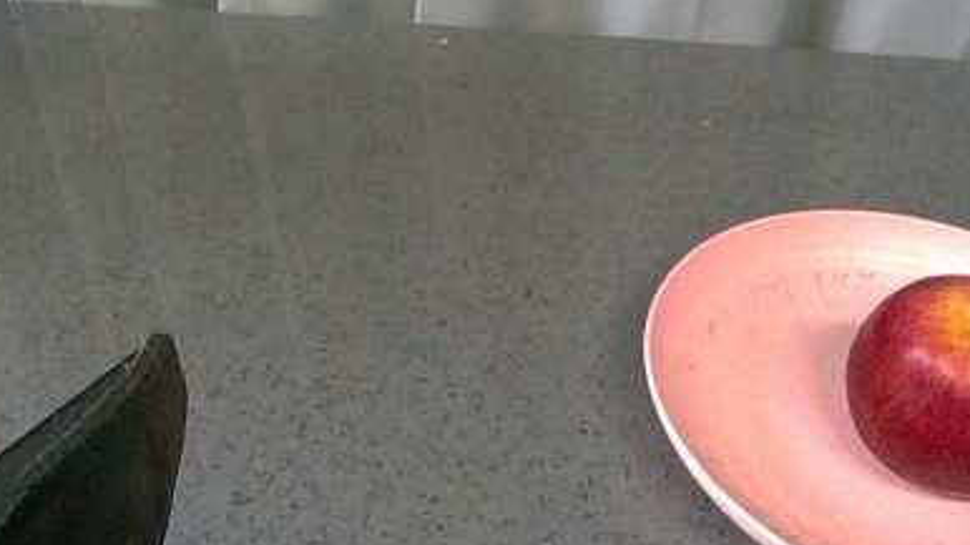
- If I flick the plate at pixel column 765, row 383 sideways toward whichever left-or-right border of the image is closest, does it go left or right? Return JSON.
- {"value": "right"}
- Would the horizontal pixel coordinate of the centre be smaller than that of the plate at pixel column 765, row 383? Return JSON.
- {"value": "yes"}
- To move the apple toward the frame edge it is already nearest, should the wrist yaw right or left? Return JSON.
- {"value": "left"}
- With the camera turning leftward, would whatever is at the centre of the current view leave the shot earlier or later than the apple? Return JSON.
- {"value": "later"}
